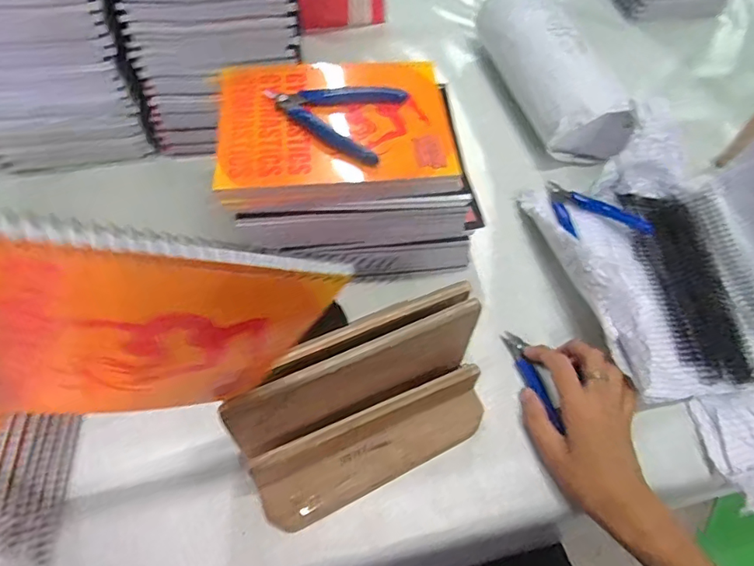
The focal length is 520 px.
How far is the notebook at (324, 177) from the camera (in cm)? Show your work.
Opposite edges: (215, 149), (454, 133)
True size ≈ 21.7 cm
Apparent size = √((454 - 215)² + (149 - 133)²) = 240 px
Depth = focal length × true size / apparent size = 520 × 21.7 / 240 = 47.0 cm
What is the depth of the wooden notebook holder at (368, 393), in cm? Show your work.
Opposite edges: (232, 438), (480, 302)
True size ≈ 22.1 cm
Apparent size = √((480 - 232)² + (438 - 302)²) = 283 px
Depth = focal length × true size / apparent size = 520 × 22.1 / 283 = 40.6 cm
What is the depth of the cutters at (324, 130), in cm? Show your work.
Opposite edges: (275, 106), (378, 157)
True size ≈ 10.1 cm
Apparent size = √((378 - 275)² + (157 - 106)²) = 115 px
Depth = focal length × true size / apparent size = 520 × 10.1 / 115 = 45.7 cm
